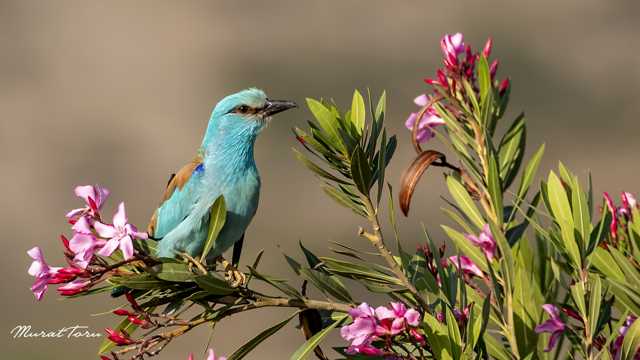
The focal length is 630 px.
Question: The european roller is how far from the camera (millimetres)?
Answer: 519 millimetres

